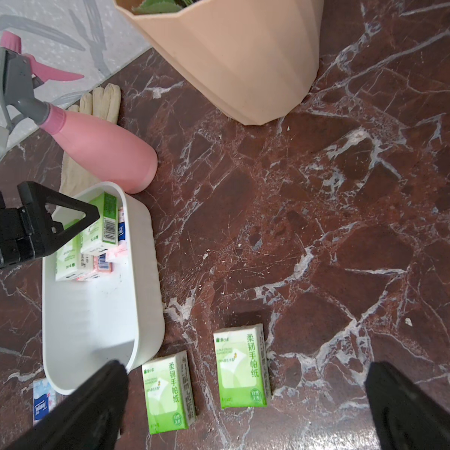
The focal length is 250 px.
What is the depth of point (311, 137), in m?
0.327
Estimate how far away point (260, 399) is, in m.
0.262
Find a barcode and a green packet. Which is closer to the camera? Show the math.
Barcode: at (110, 225), depth ≈ 35.9 cm
Green packet: at (243, 375), depth ≈ 27.2 cm
Comparison: 27.2 < 35.9
Closer to the camera: green packet
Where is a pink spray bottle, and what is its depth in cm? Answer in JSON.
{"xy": [105, 149], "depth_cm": 34.3}
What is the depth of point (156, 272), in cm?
36.7
